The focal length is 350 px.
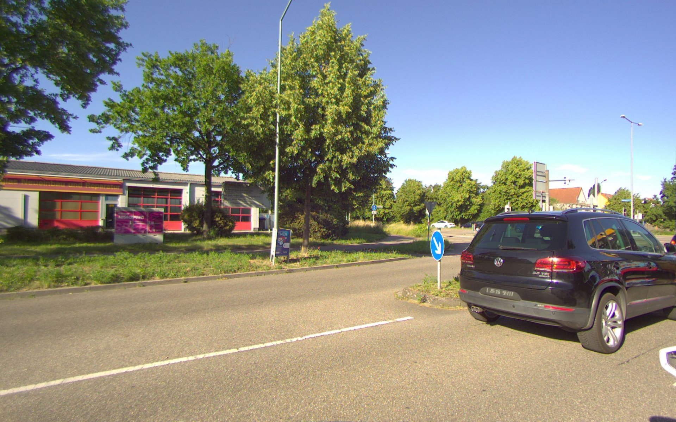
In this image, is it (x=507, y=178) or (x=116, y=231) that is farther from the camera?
(x=507, y=178)

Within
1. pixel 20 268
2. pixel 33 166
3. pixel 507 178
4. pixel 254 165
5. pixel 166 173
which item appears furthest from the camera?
pixel 507 178

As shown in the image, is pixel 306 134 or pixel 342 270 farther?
pixel 306 134

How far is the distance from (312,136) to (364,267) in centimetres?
490

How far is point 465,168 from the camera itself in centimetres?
6973

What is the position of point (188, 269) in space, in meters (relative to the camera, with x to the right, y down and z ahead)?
(-4.33, 1.53, 9.86)

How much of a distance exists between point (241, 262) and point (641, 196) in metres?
84.8

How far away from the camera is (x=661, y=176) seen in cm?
6633

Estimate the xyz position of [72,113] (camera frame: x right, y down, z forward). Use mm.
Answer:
(-7457, -2694, 9653)

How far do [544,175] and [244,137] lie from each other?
31124 mm

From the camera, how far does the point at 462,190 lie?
2632 inches

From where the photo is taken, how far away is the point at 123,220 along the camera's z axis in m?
16.0

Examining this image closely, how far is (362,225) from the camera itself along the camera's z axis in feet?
114

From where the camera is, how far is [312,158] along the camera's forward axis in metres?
14.3

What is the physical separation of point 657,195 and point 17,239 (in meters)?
87.8

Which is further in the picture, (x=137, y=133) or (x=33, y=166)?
(x=33, y=166)

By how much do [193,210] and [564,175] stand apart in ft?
118

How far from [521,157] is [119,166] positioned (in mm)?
60369

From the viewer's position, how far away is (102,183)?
2606 cm

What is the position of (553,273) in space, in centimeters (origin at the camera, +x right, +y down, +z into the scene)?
(244, 66, 397)

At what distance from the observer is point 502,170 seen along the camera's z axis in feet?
209

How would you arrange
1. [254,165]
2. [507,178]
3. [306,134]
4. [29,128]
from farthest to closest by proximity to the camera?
[507,178] → [29,128] → [254,165] → [306,134]

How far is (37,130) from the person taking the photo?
15624mm
